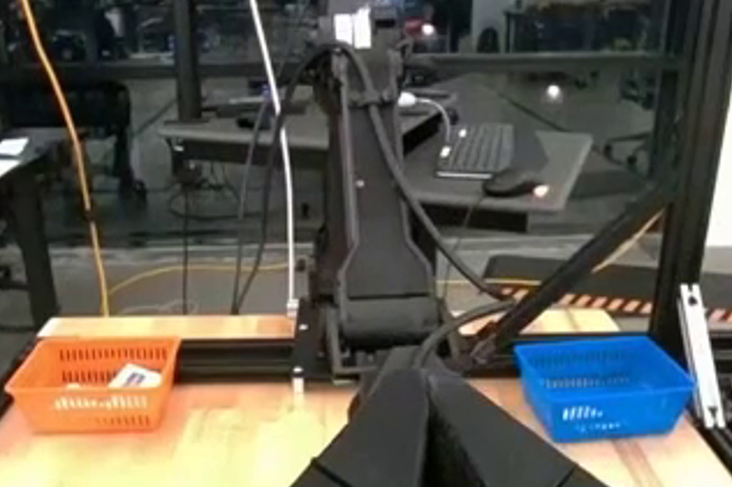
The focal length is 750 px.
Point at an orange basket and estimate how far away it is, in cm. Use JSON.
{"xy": [59, 390], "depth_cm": 73.3}
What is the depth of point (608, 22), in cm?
336.9
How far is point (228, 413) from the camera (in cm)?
77.1
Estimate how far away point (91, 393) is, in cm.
73.4
